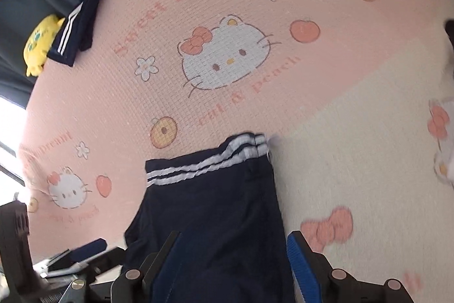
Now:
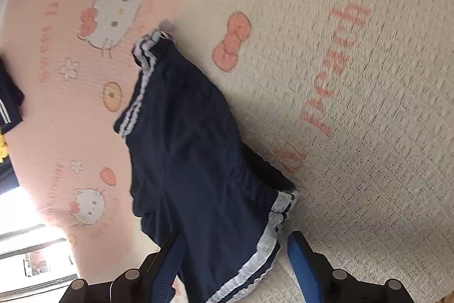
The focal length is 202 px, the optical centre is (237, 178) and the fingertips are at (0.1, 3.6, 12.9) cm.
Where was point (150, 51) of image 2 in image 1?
[248, 158]
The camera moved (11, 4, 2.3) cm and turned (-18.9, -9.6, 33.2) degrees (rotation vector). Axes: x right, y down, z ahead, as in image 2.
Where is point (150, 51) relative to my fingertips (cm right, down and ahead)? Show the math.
Match in image 1: (248, 158)
Lens distortion: too large to triangulate
Estimated depth ~ 19.2 cm
Right of the camera ~ -10.5 cm
Down from the camera ~ -15.4 cm
Offset = (right, down, depth) - fingertips = (-10.5, -15.4, 19.2) - (0.1, 3.6, 12.9) = (-10.6, -19.0, 6.3) cm
Would the fingertips close on that exact spot? no
